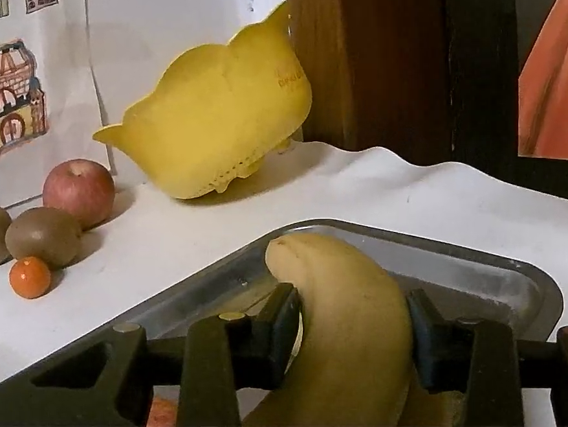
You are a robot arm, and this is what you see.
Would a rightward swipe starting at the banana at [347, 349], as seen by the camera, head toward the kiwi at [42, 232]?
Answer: no
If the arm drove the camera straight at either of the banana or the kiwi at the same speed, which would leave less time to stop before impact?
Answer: the banana
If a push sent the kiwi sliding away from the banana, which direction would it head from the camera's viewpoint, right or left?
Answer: left
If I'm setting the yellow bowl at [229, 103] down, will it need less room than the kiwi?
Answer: no
